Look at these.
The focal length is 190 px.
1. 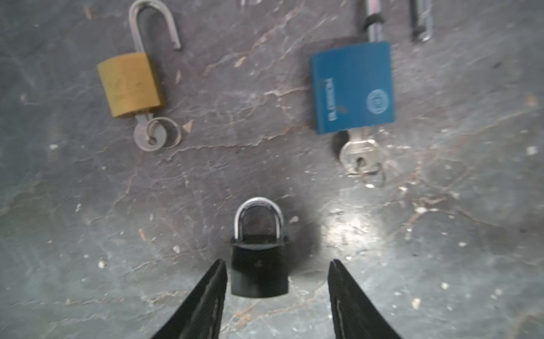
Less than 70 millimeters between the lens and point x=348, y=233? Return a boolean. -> false
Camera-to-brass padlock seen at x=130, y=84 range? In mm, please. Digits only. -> 91
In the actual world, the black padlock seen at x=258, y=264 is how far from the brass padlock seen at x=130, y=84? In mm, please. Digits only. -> 104
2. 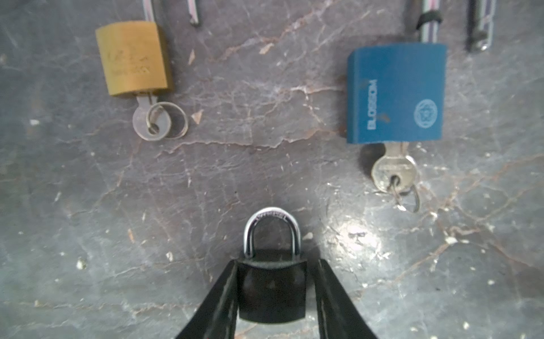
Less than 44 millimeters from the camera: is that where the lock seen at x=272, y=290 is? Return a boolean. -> false
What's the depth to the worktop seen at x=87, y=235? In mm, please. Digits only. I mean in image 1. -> 112
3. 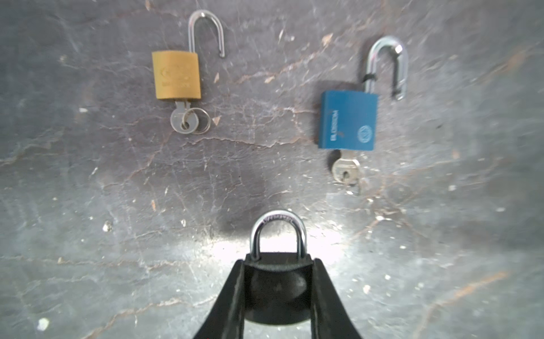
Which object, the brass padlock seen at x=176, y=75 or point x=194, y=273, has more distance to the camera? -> point x=194, y=273
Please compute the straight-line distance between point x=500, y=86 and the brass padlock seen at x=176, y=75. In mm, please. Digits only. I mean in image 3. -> 235
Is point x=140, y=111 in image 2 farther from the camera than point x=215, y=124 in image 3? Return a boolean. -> false
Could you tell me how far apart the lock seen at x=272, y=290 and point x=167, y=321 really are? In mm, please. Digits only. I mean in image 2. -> 67
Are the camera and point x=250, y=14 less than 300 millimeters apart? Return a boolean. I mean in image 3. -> true
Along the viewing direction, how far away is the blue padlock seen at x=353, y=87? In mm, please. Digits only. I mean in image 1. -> 87
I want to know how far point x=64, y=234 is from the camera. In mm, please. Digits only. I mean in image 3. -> 119
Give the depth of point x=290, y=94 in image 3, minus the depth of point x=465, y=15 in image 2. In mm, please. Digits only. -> 45
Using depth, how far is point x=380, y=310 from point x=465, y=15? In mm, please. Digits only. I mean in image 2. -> 137
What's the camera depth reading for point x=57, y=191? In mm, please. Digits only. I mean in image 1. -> 109
